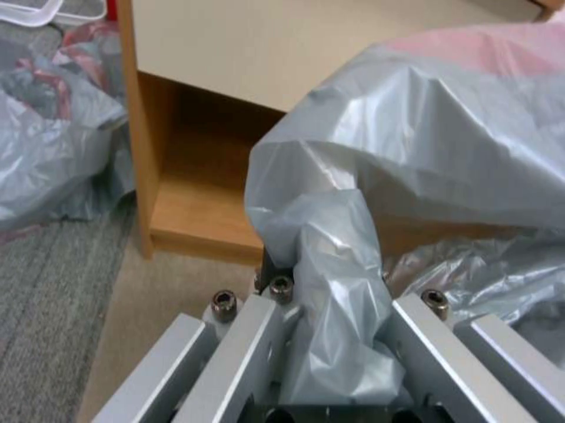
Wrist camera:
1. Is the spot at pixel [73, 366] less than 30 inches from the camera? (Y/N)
Y
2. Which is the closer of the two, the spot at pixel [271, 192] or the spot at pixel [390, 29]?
spot at pixel [271, 192]
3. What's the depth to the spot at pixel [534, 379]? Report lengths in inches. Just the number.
2.6
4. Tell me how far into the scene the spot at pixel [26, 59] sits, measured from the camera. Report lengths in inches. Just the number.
19.4
